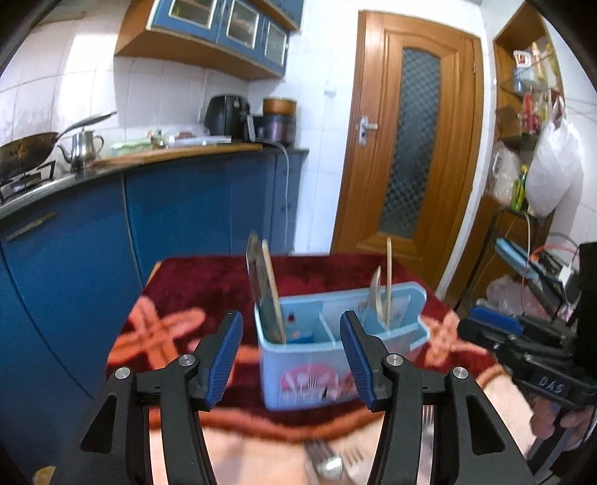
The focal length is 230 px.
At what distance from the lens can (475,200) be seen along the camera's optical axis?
1.082 meters

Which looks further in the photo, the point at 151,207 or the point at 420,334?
the point at 151,207

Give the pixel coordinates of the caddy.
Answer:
(335,335)

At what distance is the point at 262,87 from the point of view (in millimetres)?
1358

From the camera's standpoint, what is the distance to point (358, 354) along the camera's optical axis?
0.282 ft

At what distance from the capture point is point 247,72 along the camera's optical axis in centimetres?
112.5

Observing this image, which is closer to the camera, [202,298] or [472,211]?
[202,298]

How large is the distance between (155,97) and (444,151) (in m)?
1.640

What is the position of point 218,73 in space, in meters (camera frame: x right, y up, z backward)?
(-0.480, 1.162, -1.077)

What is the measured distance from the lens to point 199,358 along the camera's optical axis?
77 millimetres

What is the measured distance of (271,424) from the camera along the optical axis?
0.189 meters

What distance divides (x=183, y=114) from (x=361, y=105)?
3.377ft

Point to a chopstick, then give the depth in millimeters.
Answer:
(272, 287), 202 millimeters

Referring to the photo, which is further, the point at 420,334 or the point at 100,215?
the point at 100,215

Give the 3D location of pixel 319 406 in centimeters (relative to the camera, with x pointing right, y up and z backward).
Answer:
(2.9, -16.7, -21.3)

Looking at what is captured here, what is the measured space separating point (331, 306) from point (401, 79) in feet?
4.760

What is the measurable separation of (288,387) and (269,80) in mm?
1793

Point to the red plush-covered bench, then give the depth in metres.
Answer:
[209,283], 0.385 metres

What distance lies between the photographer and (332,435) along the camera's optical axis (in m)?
0.180

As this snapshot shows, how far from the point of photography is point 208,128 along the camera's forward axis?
1020 millimetres
